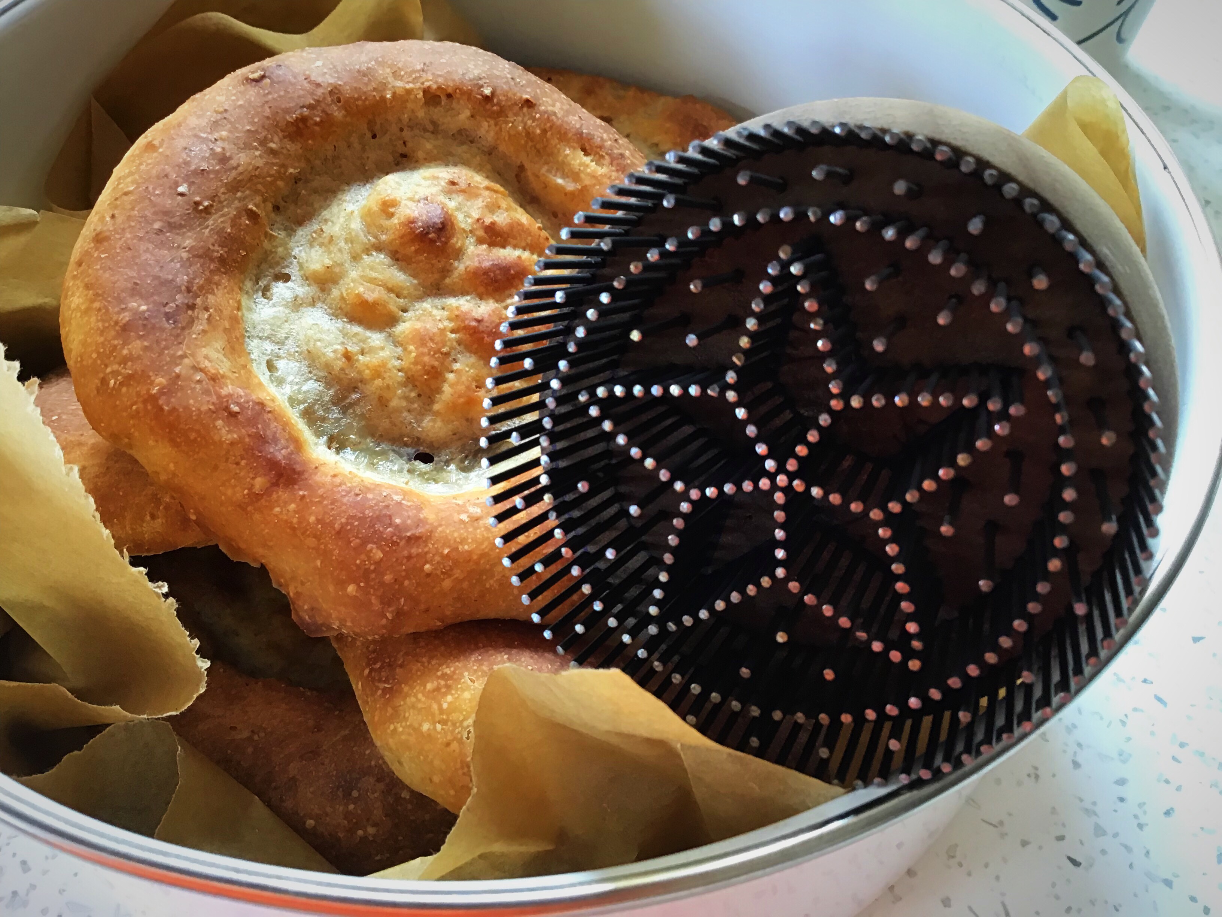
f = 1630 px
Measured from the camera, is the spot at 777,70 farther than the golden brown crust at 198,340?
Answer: Yes.
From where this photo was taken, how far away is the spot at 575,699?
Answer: 23.1 centimeters.
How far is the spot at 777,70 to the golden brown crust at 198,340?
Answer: 14.0 centimeters.
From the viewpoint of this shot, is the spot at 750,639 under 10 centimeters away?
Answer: No.
